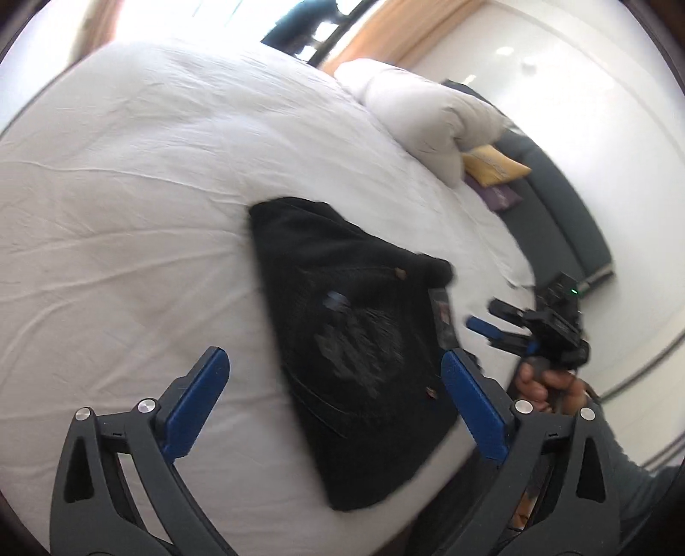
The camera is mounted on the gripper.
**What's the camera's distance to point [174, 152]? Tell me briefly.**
Relative to the camera, point [174, 152] sits at a depth of 0.192 m.

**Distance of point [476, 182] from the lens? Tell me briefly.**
Looking through the camera, point [476, 182] is about 1.339 m away.

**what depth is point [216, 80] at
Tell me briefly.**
Relative to the camera, point [216, 80] sits at a depth of 0.315 m.

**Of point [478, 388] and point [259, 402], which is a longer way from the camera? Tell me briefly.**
Seen from the camera, of point [478, 388] and point [259, 402] the further one is point [259, 402].

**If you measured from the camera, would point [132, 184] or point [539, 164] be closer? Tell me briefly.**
Of the two, point [132, 184] and point [539, 164], the one nearest the camera is point [132, 184].

